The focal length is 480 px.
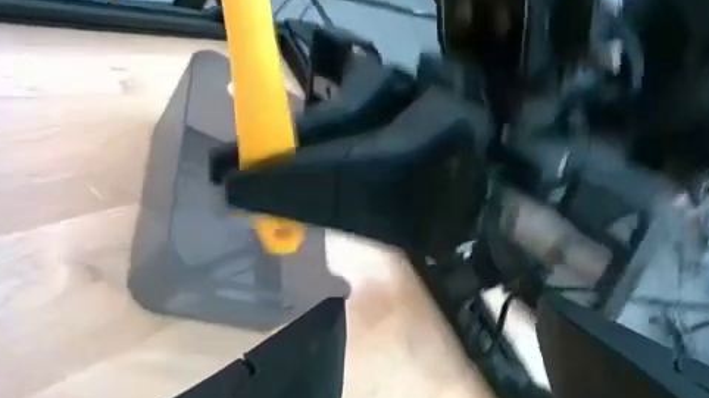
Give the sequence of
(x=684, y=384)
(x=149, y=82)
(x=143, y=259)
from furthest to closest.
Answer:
(x=149, y=82) → (x=143, y=259) → (x=684, y=384)

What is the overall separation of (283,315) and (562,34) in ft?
0.824

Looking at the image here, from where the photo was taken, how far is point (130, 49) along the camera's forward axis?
1.438 ft

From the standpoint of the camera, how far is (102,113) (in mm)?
386

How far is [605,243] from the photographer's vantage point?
145mm

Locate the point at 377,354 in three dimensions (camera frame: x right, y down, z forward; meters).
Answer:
(0.022, 0.148, 0.444)

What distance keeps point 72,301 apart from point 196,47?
0.944 feet

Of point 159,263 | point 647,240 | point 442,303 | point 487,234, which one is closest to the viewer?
point 647,240

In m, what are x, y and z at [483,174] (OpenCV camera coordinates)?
(0.045, -0.009, 0.163)

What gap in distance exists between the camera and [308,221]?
0.151 meters

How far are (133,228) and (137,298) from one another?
57mm

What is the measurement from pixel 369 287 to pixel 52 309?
27.7 cm

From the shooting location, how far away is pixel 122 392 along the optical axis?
0.291 meters

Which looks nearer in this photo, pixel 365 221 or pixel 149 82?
pixel 365 221

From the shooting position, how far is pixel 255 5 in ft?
0.415

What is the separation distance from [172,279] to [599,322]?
0.254 meters

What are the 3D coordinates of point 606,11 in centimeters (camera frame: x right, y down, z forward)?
(9.2, -6.9, 17.0)

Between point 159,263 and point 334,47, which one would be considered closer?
point 334,47

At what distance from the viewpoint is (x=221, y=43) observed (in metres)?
0.524

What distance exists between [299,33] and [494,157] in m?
0.490

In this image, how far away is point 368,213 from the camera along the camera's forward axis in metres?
0.158

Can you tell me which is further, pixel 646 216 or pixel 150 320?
pixel 150 320

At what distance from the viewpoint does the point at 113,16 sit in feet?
1.401
